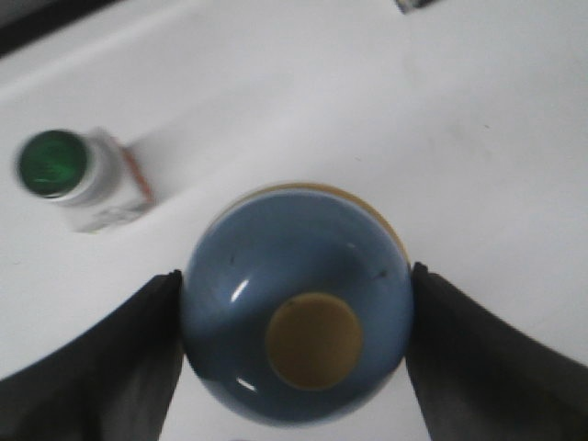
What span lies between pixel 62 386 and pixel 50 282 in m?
0.193

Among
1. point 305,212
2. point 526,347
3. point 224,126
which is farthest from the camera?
point 224,126

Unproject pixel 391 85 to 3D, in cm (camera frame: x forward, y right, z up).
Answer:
(26.2, 5.6, 6.6)

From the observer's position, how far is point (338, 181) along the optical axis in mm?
251

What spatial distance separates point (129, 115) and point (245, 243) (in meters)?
0.179

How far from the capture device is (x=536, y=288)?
9.88 inches

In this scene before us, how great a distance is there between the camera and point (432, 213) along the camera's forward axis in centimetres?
25.3

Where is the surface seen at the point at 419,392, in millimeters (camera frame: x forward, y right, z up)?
(108, 30, -46)

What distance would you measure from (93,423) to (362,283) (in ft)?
0.178

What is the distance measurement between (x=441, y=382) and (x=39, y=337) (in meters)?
0.211

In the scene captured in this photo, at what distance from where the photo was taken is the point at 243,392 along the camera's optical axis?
9.3cm

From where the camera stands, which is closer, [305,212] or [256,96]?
[305,212]

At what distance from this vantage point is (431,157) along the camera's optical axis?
0.846ft

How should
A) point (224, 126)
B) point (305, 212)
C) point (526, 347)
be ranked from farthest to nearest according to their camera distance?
point (224, 126), point (305, 212), point (526, 347)

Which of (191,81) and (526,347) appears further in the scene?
(191,81)

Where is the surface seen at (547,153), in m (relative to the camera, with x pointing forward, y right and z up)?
(0.265, 0.147, 0.027)

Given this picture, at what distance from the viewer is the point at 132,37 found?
0.253 metres

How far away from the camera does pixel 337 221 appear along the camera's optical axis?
0.319ft

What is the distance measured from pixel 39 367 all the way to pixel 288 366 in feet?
0.143

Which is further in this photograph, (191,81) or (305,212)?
(191,81)

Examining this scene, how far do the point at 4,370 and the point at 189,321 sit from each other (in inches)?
7.26

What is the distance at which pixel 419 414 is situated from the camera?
235mm

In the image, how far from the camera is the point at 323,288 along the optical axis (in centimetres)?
9.1
